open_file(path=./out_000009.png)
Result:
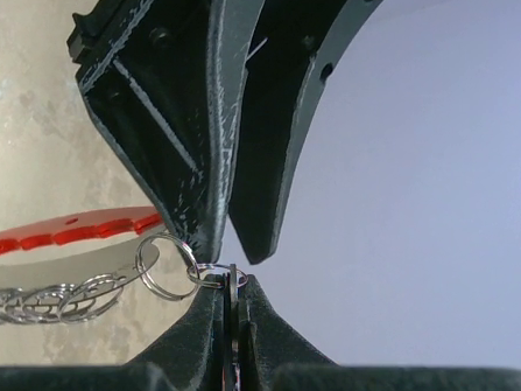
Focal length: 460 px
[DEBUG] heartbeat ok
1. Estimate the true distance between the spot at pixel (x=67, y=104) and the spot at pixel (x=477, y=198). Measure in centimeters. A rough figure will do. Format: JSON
{"estimate_cm": 61}
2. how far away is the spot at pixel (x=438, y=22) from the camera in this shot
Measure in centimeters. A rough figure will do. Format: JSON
{"estimate_cm": 83}
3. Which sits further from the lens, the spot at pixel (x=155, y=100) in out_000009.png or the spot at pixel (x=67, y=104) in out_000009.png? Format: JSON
{"estimate": "spot at pixel (x=67, y=104) in out_000009.png"}
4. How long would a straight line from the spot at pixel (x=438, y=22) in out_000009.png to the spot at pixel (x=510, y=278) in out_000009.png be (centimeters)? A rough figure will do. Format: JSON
{"estimate_cm": 45}
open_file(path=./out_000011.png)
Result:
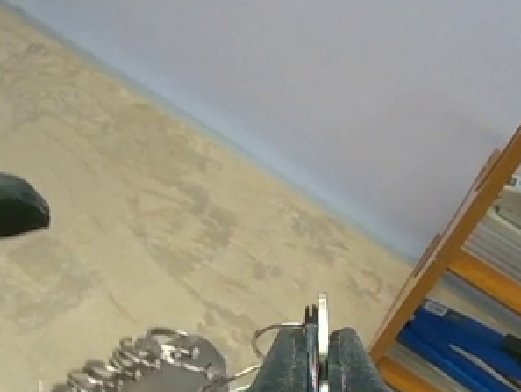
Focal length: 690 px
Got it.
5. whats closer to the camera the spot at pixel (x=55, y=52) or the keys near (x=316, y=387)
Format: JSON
{"estimate": "keys near (x=316, y=387)"}
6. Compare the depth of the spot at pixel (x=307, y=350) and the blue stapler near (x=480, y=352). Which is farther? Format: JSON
{"estimate": "blue stapler near (x=480, y=352)"}
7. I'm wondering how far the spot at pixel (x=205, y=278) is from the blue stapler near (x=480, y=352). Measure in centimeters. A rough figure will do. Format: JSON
{"estimate_cm": 24}
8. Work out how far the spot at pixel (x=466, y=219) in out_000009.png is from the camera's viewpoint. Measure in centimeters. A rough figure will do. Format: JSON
{"estimate_cm": 70}
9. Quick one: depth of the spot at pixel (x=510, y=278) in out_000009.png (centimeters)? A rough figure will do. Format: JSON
{"estimate_cm": 65}
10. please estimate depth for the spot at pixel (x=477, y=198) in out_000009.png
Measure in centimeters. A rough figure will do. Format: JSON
{"estimate_cm": 70}
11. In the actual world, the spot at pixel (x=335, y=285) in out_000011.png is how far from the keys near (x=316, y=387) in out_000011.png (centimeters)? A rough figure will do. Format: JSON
{"estimate_cm": 54}
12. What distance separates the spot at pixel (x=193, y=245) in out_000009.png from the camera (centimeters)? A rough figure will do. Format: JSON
{"estimate_cm": 16}
